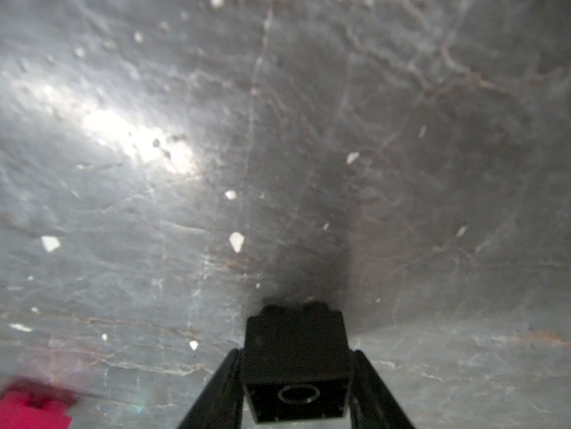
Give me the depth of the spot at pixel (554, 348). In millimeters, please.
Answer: approximately 115 millimeters
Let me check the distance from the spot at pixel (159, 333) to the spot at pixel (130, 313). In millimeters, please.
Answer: approximately 14 millimeters
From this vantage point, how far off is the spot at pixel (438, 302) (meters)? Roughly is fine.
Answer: approximately 0.09 meters
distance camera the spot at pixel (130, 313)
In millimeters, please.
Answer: approximately 94 millimeters
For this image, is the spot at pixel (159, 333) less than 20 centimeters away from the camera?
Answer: yes
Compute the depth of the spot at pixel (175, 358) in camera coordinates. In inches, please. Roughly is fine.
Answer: approximately 4 inches
